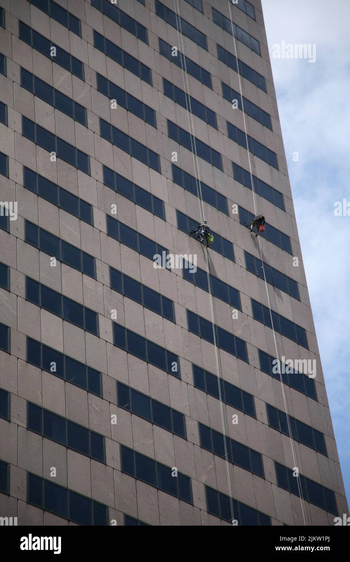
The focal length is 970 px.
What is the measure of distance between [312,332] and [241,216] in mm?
10073

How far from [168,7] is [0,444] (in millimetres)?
40425

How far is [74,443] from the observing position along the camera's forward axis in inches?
2061

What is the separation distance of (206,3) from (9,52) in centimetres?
2329

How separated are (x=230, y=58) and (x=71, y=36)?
16.7 metres

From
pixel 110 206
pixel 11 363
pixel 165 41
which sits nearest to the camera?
pixel 11 363

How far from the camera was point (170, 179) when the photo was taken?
221ft

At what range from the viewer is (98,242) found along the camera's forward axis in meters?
60.2

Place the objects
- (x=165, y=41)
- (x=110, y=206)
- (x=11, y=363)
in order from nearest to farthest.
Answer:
(x=11, y=363), (x=110, y=206), (x=165, y=41)

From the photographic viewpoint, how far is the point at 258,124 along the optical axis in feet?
255

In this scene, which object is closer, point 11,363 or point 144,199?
point 11,363

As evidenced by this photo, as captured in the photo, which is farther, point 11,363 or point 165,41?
point 165,41

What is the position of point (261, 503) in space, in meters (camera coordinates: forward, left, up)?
(59.75, -5.36, -13.76)

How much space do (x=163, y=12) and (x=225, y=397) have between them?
103 feet

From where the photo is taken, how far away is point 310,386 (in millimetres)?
68250

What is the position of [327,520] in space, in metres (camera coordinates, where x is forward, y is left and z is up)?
(63.22, -9.98, -15.67)

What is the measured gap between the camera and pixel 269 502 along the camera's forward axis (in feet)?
198

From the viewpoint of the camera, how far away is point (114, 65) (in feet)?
225

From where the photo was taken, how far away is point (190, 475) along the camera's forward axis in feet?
186

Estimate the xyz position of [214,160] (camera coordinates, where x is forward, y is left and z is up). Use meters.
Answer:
(71.62, -2.89, 8.91)

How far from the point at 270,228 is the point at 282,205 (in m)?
3.41

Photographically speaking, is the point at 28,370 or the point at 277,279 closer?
the point at 28,370

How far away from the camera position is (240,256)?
226 feet
